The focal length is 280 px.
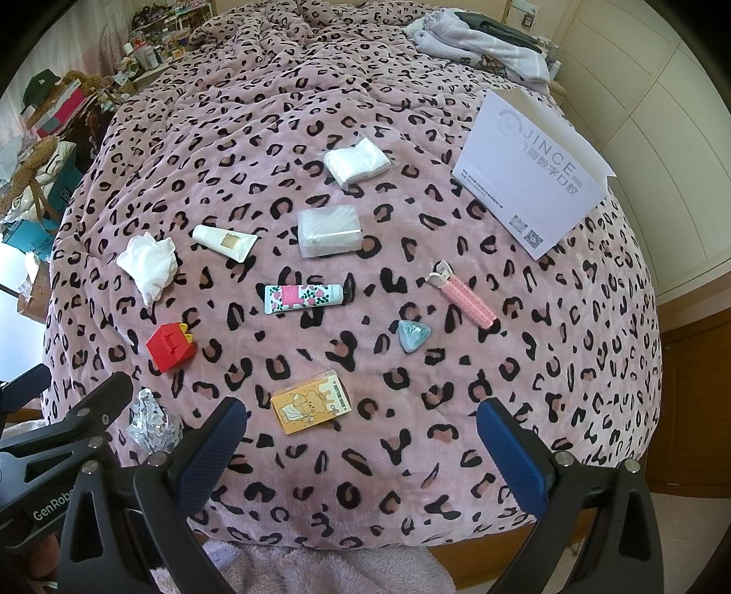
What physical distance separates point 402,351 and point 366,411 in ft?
0.29

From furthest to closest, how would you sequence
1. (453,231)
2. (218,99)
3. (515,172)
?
(218,99) > (453,231) > (515,172)

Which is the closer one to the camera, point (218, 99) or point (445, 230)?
point (445, 230)

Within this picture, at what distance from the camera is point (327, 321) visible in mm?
356

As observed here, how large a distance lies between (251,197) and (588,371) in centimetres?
62.9

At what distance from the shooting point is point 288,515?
28.1 centimetres

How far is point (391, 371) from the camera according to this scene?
34.8cm

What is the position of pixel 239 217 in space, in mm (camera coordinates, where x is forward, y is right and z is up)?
(383, -184, 150)

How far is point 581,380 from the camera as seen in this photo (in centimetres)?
35.2

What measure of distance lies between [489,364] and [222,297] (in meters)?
0.37

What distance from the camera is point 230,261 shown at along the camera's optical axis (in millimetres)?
366

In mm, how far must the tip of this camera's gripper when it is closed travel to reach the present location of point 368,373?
219

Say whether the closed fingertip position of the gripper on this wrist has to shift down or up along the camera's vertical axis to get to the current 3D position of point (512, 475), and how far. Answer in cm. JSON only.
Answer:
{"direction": "down", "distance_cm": 1.8}

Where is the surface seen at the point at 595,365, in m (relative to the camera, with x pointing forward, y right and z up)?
(0.360, 0.415, -0.087)

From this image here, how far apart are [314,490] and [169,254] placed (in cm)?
38.0

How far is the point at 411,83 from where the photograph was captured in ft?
1.71

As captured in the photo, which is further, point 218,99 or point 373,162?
point 218,99

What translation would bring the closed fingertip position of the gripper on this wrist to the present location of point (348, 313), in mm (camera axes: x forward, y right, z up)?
(226, -15, 40)

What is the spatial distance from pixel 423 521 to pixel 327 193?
1.603 feet

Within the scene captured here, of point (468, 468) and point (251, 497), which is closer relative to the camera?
point (251, 497)

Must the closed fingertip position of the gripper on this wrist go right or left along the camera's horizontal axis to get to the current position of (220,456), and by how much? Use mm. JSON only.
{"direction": "left", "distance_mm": 52}

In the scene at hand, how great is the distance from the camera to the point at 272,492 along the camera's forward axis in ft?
0.94

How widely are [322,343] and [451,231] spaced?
0.24 m

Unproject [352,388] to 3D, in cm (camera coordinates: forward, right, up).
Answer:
(34.1, -1.0, -9.0)

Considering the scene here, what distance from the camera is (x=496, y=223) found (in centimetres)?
39.0

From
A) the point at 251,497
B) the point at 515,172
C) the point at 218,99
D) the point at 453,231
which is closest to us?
the point at 251,497

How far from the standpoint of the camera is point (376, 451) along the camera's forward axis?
0.32 metres
